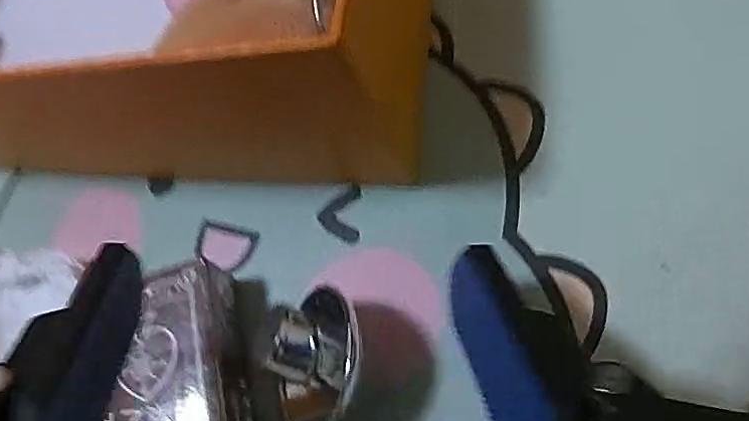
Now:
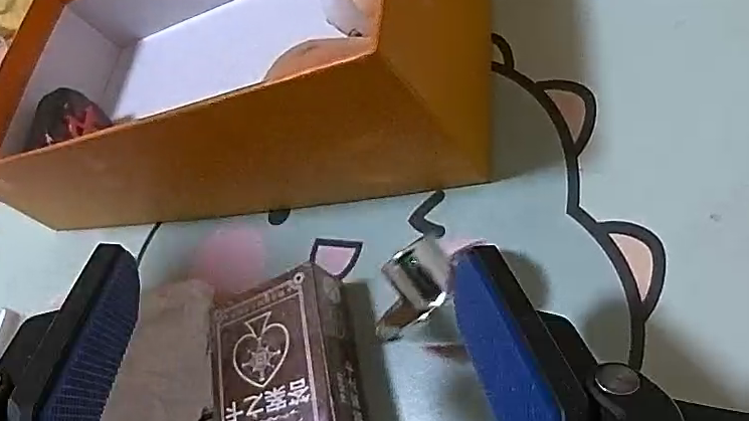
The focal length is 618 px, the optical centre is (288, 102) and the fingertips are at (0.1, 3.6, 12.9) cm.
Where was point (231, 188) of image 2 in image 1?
[111, 148]
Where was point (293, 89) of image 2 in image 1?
[224, 65]
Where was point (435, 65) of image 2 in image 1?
[384, 54]
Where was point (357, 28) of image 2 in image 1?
out of view
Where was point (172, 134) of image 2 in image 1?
[58, 86]
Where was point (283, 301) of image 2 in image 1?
[170, 302]
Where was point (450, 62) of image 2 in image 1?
[396, 50]
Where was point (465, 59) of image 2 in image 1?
[408, 45]
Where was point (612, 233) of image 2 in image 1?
[552, 268]
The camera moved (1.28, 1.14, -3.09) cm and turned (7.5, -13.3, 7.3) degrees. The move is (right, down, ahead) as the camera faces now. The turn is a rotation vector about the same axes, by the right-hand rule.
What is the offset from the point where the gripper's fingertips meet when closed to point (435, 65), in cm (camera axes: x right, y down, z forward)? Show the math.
Same point in image 1: (384, 54)
Lens distortion: small
Corrected for the turn = (384, 54) rotated by (-7.5, 13.3, -7.3) degrees = (536, 113)
Shift in x = 536 − 435 = 101 px
Pixels from centre = 536 − 288 = 248 px
Depth = (focal length × move right − pixels from centre × move ahead) / shift = (618 × 1.28 − 248 × (-3.09)) / 101 = (791.04 − (-766.32)) / 101 = 1557.36 / 101 = 15.4 cm
Right of the camera = (x − centre x) × depth / focal length = (435 − 288) × 15.4 / 618 = 3.7 cm
Down from the camera = (y − centre y) × depth / focal length = (65 − 102) × 15.4 / 618 = -0.9 cm
Offset = (right, down, depth) − fingertips = (3.7, -0.9, 15.4) − (0.1, 3.6, 12.9) = (3.6, -4.5, 2.5) cm
Between the fingers? no
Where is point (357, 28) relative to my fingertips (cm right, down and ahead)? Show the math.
Same point in image 1: out of view, so can't triangulate
Estimated depth ≈ 20.3 cm
Right of the camera = (x − centre x) × depth / focal length = (357 − 288) × 20.3 / 618 = 2.3 cm
Down from the camera = (y − centre y) × depth / focal length = (28 − 102) × 20.3 / 618 = -2.4 cm
Offset = (right, down, depth) − fingertips = (2.3, -2.4, 20.3) − (0.1, 3.6, 12.9) = (2.2, -6.0, 7.4) cm
Between the fingers? no
